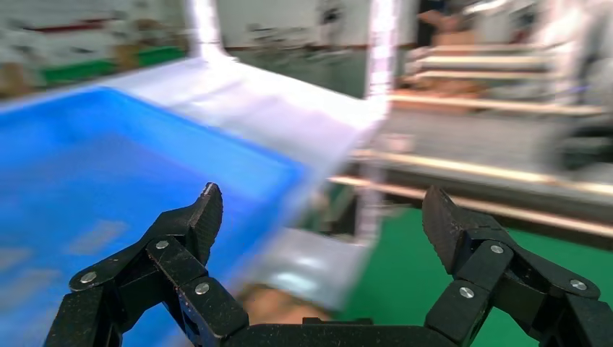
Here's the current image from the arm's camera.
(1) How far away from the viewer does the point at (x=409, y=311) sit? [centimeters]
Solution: Maybe 54.2 cm.
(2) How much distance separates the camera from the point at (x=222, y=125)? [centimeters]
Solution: Around 55.4 cm.
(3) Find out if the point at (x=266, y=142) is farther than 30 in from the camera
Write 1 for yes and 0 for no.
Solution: 0
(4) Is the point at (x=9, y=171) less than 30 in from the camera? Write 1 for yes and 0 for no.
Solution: 1
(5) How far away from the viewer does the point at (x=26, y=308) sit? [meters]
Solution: 0.242 m, roughly.
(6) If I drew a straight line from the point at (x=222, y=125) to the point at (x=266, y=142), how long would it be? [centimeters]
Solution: Just about 9.2 cm.
